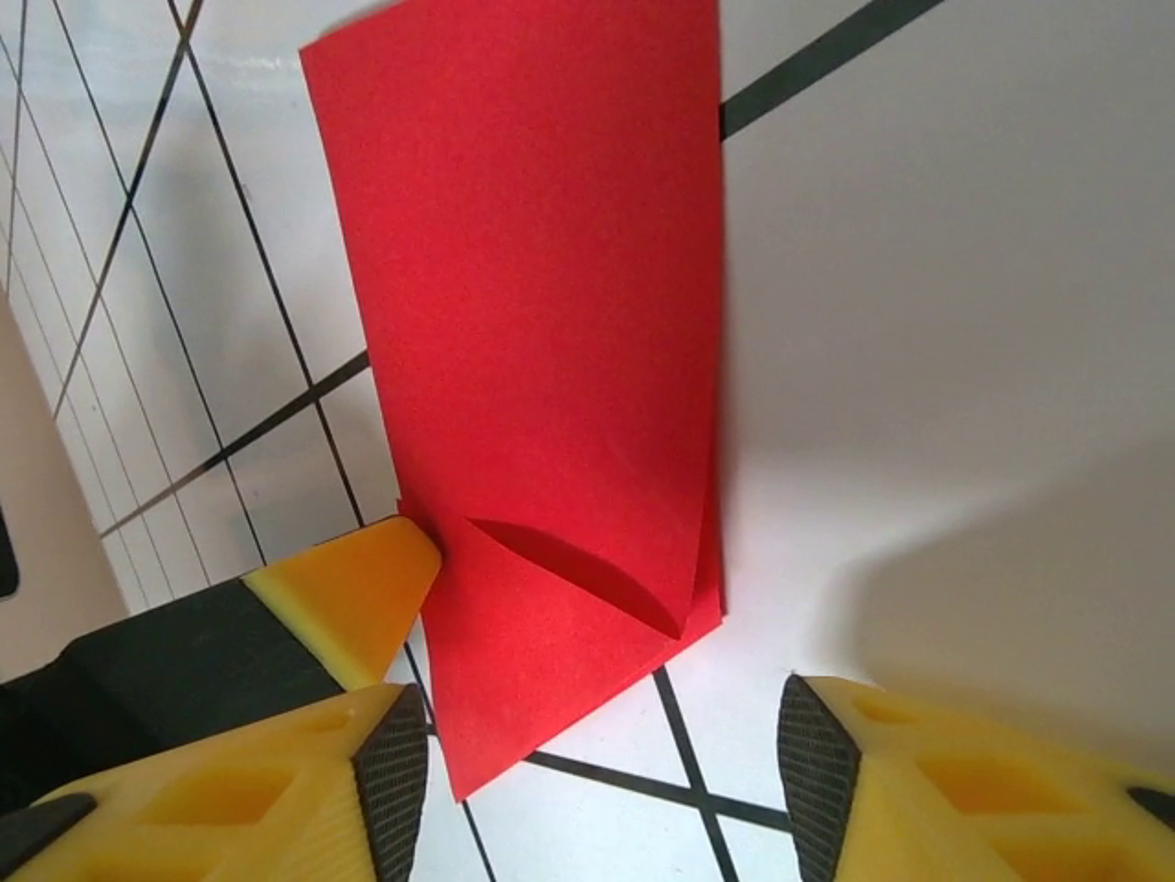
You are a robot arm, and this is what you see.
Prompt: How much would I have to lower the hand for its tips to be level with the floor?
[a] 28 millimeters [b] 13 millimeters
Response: a

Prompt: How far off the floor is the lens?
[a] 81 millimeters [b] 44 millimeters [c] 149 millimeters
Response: a

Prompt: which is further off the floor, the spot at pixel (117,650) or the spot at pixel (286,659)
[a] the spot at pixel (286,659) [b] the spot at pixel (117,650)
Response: b

